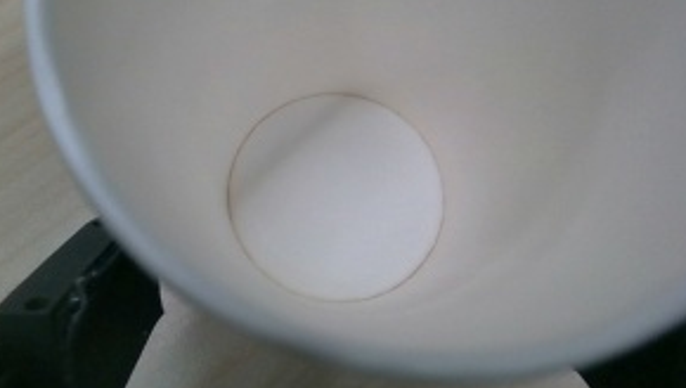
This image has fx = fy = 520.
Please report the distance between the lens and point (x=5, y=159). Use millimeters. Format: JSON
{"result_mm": 132}

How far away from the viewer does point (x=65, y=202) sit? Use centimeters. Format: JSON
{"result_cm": 13.1}

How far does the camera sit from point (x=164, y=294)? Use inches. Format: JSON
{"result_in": 5.0}

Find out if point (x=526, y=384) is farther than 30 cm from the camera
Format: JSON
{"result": false}

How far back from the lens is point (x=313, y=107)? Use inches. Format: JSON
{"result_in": 5.7}

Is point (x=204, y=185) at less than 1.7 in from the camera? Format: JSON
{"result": false}

